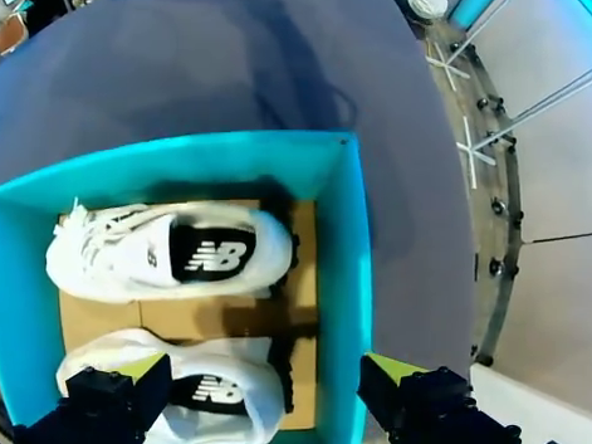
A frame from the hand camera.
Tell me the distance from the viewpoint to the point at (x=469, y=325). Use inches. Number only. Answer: 12.1
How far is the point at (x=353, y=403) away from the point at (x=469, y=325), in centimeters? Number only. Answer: 26.8
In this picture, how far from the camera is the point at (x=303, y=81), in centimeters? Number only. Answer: 34.3
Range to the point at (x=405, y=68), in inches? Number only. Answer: 14.6
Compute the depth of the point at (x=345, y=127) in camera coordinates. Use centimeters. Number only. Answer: 33.5
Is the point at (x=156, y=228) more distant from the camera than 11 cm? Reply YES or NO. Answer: YES
